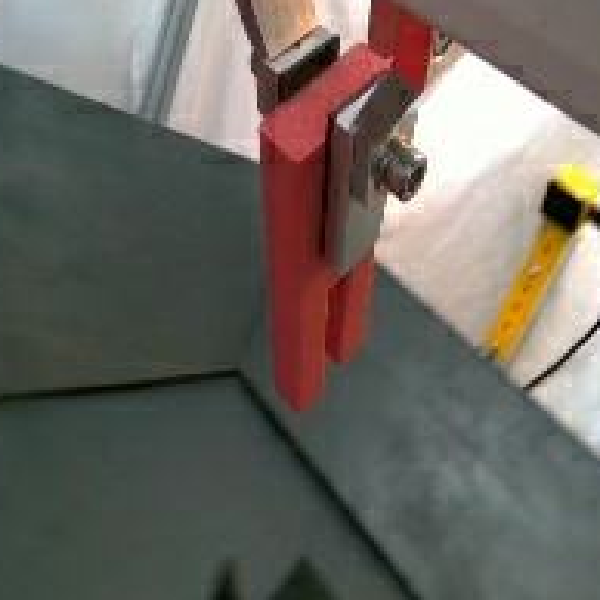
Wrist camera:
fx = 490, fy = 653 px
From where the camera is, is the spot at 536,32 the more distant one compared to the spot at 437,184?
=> No
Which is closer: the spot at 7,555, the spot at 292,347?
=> The spot at 292,347
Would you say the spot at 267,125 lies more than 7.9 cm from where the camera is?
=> Yes
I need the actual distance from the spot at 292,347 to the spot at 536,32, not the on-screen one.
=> 9.9 cm
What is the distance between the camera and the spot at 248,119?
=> 91.4 cm
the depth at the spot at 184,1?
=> 94.2 cm
